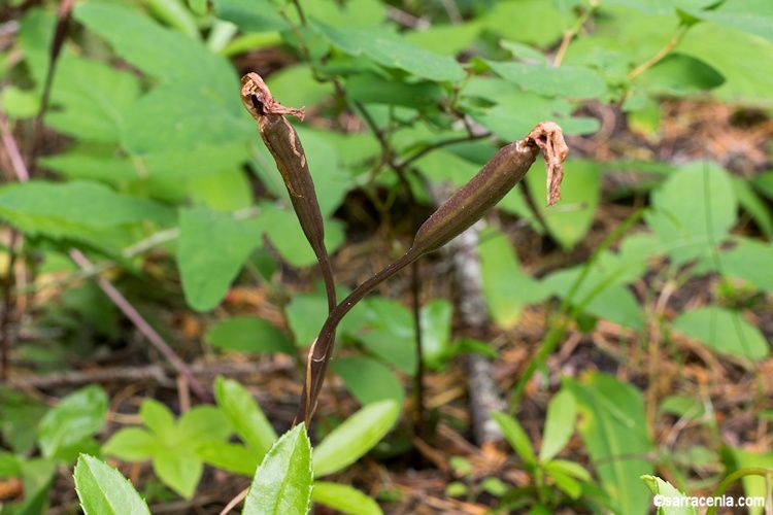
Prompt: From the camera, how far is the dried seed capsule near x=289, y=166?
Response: 19.8 cm

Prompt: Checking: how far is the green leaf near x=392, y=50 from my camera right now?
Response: 25.3 cm

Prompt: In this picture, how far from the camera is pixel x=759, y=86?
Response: 34.1 cm

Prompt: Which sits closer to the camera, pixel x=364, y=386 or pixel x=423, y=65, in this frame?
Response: pixel x=423, y=65

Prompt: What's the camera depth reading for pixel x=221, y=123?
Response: 30.6 cm

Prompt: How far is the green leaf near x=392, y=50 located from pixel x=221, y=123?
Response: 7.1 cm

